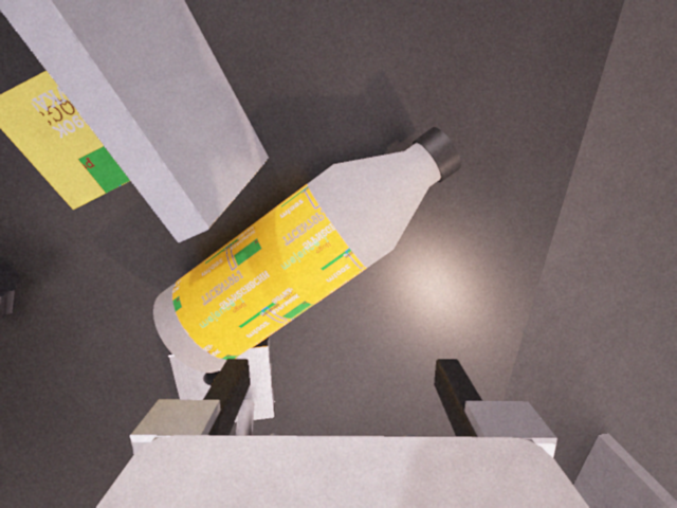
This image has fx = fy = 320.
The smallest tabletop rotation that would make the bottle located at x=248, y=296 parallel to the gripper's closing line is 34 degrees.
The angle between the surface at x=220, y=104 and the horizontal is 80 degrees.
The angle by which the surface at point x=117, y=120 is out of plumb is 80 degrees.
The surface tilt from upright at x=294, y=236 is 52 degrees.
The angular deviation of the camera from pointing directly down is 26 degrees.
